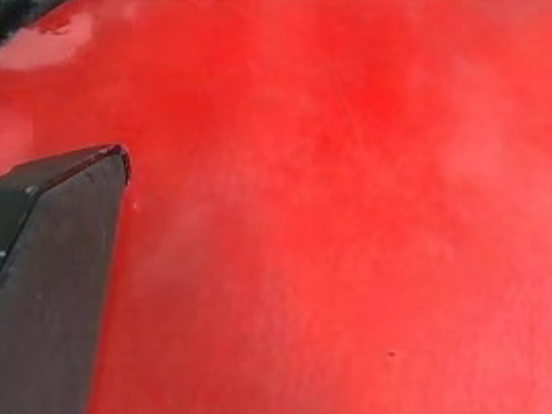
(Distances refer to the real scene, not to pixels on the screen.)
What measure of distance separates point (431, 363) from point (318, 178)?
2.8cm

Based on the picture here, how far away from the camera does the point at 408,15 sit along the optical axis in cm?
12.1

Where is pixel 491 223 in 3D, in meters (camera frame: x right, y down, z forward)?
(0.027, 0.002, 0.103)

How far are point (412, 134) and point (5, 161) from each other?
0.189 feet

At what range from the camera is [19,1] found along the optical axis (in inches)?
5.27

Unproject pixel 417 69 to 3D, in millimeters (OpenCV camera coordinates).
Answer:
(20, -20, 116)

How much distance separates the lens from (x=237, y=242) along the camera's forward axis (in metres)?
0.106

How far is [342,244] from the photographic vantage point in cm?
10.5

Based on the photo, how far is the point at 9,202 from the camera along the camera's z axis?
0.077 m

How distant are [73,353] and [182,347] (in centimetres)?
1.9

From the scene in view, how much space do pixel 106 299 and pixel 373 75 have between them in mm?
48

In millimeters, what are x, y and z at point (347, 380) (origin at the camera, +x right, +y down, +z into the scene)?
(8, 20, 97)

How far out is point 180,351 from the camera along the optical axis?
0.331 ft

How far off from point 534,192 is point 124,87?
0.061 meters

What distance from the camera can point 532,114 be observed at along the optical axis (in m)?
0.110

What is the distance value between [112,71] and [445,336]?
6.4cm

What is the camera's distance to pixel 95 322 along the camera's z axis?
94 mm

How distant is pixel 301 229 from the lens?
0.348 feet
